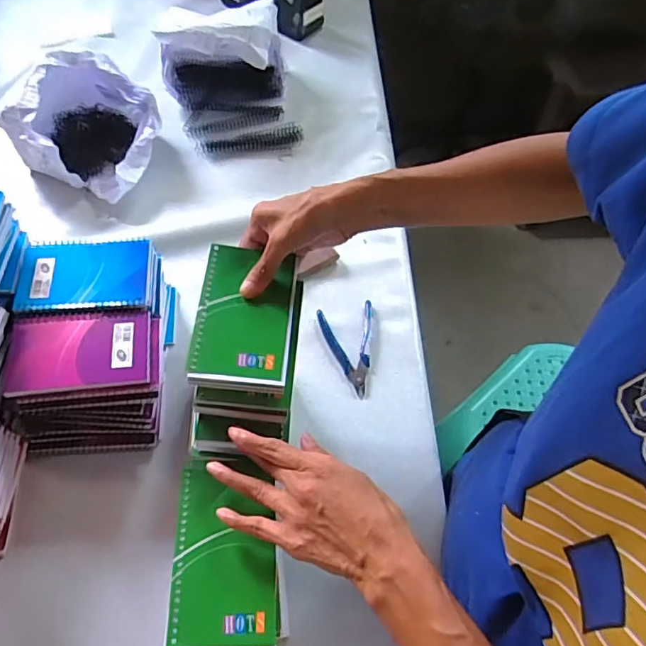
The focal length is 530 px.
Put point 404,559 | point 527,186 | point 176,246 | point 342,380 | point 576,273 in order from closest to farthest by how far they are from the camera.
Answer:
point 404,559 < point 527,186 < point 342,380 < point 176,246 < point 576,273

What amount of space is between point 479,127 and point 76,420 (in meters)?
1.968

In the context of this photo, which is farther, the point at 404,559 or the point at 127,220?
the point at 127,220

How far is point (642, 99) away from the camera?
34.0 cm

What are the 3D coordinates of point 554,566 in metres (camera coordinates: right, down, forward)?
(0.136, 0.144, 0.321)

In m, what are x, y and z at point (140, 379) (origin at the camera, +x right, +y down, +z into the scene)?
(-0.173, 0.054, 0.494)

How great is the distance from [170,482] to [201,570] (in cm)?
16.2

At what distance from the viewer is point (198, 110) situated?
858 millimetres

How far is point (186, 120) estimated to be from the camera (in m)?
0.844

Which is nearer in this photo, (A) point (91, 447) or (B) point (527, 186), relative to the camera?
(B) point (527, 186)

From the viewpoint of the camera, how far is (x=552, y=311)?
5.812ft

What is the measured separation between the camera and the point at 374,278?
715 millimetres

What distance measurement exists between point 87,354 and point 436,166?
1.200 feet

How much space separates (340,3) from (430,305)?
91.9 centimetres

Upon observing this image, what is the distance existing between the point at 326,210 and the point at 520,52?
1.605 m

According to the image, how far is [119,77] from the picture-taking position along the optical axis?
77.6 centimetres

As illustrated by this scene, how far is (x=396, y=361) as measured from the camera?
65.0 centimetres

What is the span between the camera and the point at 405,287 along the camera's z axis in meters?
0.709

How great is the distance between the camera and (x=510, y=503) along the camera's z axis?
349mm

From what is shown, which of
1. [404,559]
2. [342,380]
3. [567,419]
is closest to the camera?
[567,419]

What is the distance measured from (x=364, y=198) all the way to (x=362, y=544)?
0.272m

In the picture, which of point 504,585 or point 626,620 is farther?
point 504,585

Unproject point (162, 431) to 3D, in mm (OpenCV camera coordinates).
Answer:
(-177, 119, 573)
